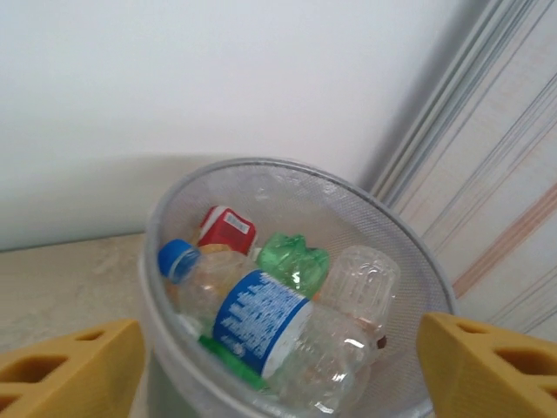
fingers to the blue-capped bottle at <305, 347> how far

11.5 cm.

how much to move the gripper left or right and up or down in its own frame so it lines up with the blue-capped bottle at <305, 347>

Right 1.6 cm and down 8.8 cm.

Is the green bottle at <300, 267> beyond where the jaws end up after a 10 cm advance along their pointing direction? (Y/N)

Y.

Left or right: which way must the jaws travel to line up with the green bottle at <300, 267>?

Right.

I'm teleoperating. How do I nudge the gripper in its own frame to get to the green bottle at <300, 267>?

Right 1.9 cm, down 9.8 cm and forward 16.4 cm.

